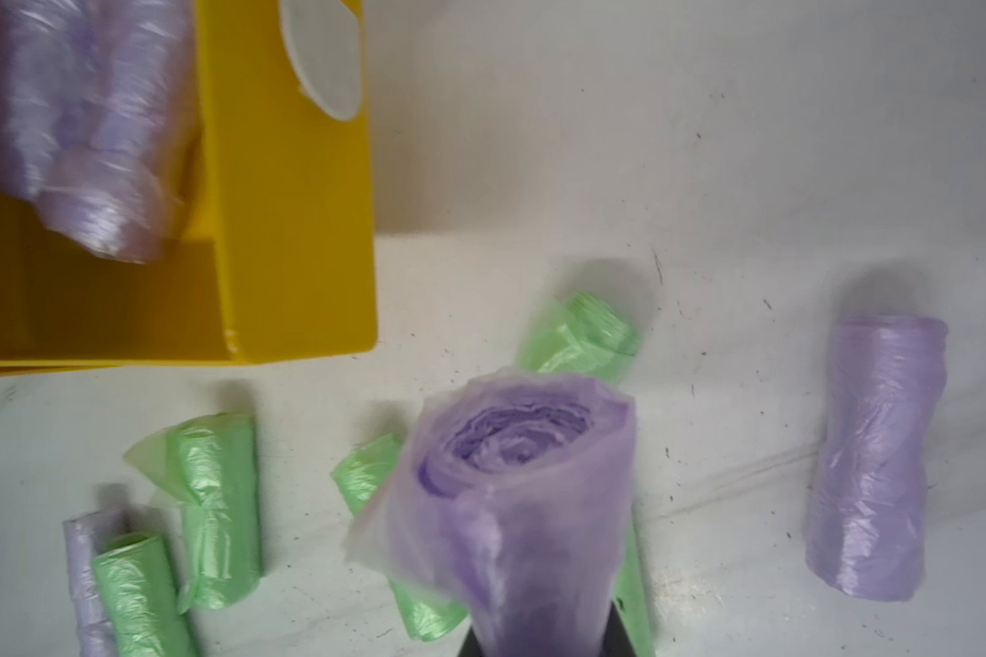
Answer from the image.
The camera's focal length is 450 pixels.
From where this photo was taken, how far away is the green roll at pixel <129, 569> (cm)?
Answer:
approx. 30.2 centimeters
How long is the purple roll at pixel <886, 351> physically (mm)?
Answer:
approx. 104 millimeters
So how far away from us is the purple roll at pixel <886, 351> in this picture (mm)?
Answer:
approx. 171 millimeters
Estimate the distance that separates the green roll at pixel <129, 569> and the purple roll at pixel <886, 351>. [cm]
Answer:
approx. 44.8 centimeters
